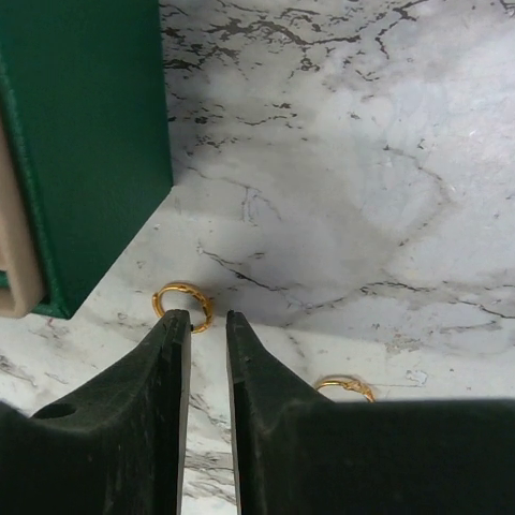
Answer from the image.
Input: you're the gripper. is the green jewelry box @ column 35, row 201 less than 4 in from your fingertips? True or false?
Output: true
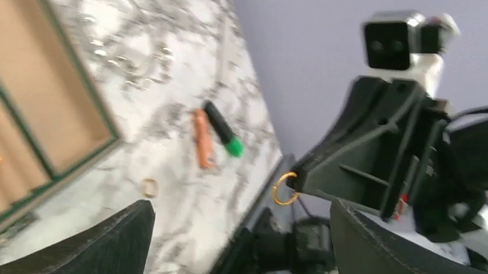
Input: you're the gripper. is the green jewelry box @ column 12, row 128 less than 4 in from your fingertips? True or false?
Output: false
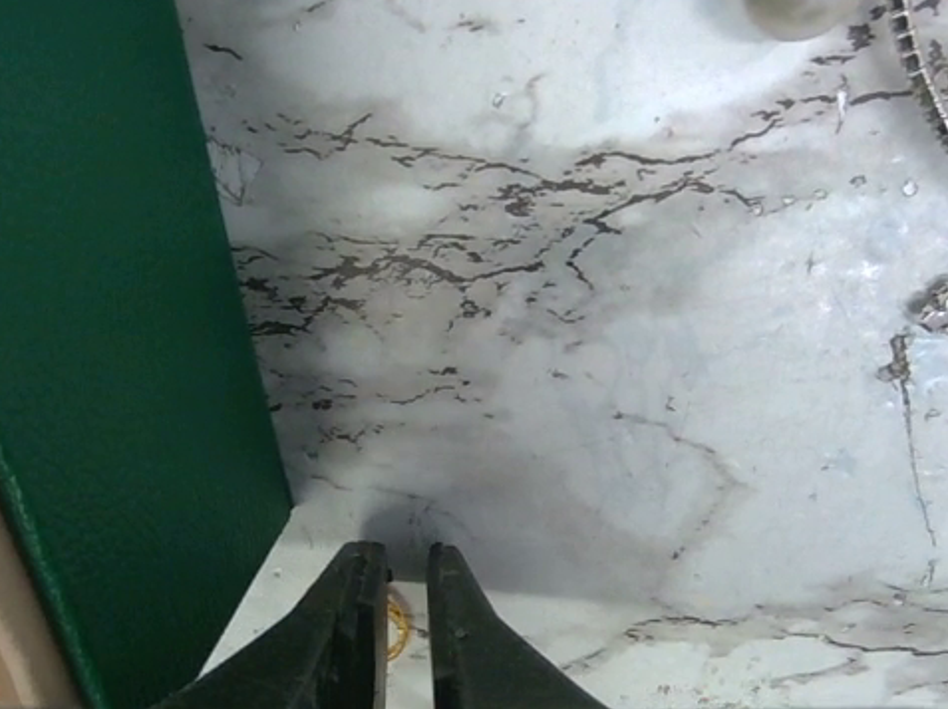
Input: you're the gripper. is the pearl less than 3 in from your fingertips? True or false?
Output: false
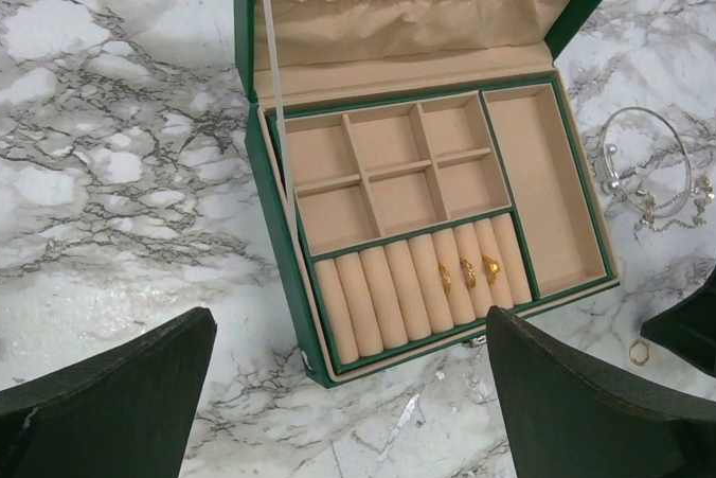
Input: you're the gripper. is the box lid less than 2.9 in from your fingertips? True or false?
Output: false
